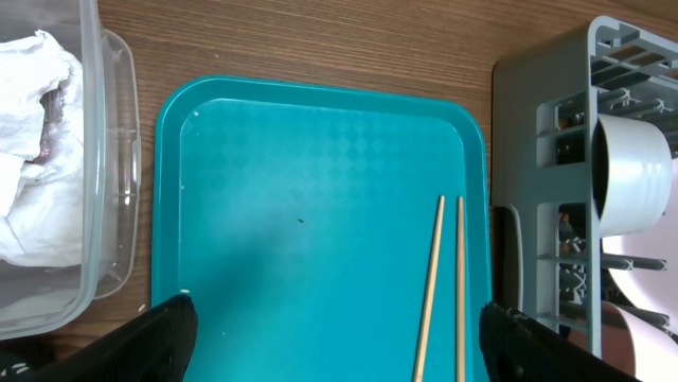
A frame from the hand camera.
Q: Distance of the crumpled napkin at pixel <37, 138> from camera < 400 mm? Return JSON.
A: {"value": true}
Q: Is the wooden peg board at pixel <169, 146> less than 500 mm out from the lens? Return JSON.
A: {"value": null}
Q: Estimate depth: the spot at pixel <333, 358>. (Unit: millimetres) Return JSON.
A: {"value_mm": 296}
